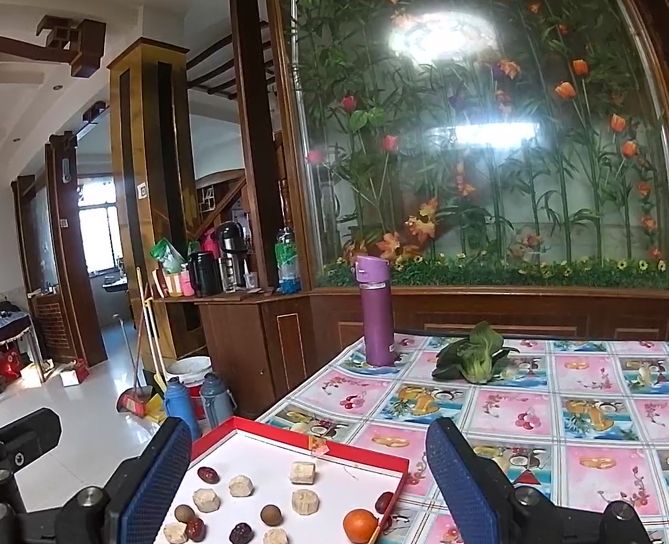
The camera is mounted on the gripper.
Question: Looking at this photo, would you say pixel (561,437) is nearer to the camera than pixel (270,321)?
1) Yes
2) No
Answer: 1

Question: Along the viewing direction, how far away is pixel (170,347)?
1) 2.13 metres
2) 3.62 metres
Answer: 1

Question: quick check: pixel (486,354) or pixel (69,142) closer to cam?
1) pixel (486,354)
2) pixel (69,142)
Answer: 1

Question: Say the depth of pixel (123,146).
1) 3.07 metres
2) 4.59 metres
3) 6.85 metres
4) 2.06 metres
Answer: 4

Question: How far is pixel (598,321) away from pixel (561,437)?
1) 0.33 metres
2) 1.09 metres
3) 0.60 metres
Answer: 2

Question: Now find how far pixel (270,321) is from pixel (170,347).
1) 0.54 metres
2) 0.33 metres
3) 0.90 metres
Answer: 3

Question: Estimate the camera's range to pixel (598,321).
1) 1.17 metres
2) 0.61 metres
Answer: 1

